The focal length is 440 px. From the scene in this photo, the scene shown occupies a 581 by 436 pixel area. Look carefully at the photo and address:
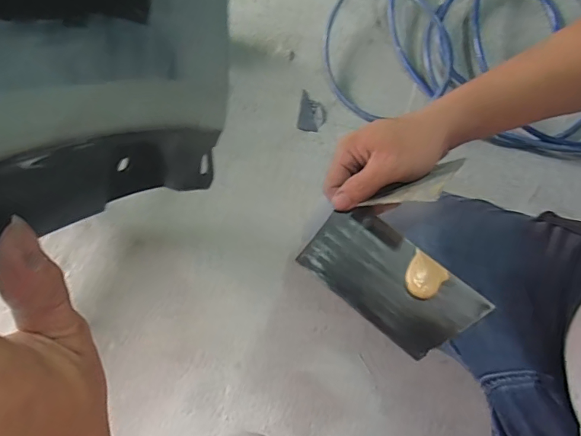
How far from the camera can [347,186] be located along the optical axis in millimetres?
379

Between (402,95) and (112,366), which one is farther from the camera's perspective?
(402,95)

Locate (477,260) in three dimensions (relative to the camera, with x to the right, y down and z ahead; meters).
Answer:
(0.207, 0.044, 0.515)

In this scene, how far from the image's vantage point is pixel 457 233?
20.93 inches

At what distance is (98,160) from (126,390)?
0.735m

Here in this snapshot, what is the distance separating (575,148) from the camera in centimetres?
89.9

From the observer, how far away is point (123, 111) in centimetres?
19.6

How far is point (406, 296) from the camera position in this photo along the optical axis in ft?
1.258

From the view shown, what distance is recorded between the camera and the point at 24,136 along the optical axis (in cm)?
15.2

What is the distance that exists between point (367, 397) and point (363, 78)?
2.030 feet

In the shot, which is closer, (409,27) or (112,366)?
(112,366)

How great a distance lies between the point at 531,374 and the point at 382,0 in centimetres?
79.0

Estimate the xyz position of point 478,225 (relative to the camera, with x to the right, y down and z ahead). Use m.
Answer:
(0.222, 0.005, 0.544)

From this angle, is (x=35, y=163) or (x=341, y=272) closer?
(x=35, y=163)

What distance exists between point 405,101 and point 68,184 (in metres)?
0.852

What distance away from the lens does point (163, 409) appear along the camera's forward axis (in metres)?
0.822

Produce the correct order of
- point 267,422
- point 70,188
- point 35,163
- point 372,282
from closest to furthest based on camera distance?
point 35,163 → point 70,188 → point 372,282 → point 267,422

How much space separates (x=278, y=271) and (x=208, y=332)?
0.171 meters

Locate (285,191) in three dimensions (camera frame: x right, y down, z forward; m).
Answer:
(-0.012, -0.059, 0.904)

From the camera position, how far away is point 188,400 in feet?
2.711

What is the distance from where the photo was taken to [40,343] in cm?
16.7

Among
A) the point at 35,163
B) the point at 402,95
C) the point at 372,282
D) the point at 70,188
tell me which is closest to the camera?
the point at 35,163

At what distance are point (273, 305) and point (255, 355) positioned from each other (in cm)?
9.3
